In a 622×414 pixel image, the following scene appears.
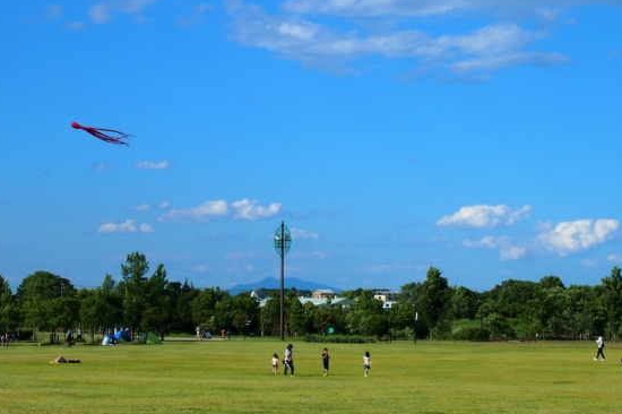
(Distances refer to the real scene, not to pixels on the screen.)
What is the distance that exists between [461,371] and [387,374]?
5464mm

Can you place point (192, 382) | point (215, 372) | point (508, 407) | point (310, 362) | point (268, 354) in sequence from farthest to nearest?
point (268, 354), point (310, 362), point (215, 372), point (192, 382), point (508, 407)

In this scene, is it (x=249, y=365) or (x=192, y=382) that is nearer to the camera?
(x=192, y=382)

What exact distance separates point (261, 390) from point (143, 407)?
8.79m

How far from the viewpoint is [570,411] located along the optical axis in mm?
27815

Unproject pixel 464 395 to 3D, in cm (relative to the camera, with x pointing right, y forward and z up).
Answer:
(554, 3407, -681)

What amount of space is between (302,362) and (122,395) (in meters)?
31.6

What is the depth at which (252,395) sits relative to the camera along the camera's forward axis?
34588 mm

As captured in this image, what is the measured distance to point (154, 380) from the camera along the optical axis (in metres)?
42.9

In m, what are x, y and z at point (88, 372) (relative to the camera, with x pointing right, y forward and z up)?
(-11.62, 49.84, -8.67)

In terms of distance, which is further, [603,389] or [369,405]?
[603,389]

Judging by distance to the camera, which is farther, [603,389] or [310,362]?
[310,362]

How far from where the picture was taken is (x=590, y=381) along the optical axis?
1698 inches

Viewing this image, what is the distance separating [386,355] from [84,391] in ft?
136

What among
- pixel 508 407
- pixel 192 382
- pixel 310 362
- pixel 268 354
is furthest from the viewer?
pixel 268 354

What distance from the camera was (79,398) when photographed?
107ft

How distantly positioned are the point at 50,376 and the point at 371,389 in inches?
693

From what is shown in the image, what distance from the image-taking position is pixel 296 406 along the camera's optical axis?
2973 cm

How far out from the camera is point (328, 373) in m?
50.8

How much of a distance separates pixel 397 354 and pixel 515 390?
1592 inches

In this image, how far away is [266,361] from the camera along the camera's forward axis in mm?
65682

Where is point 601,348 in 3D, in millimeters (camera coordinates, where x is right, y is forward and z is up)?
(20194, 65291, -9888)

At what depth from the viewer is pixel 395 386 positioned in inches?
1555
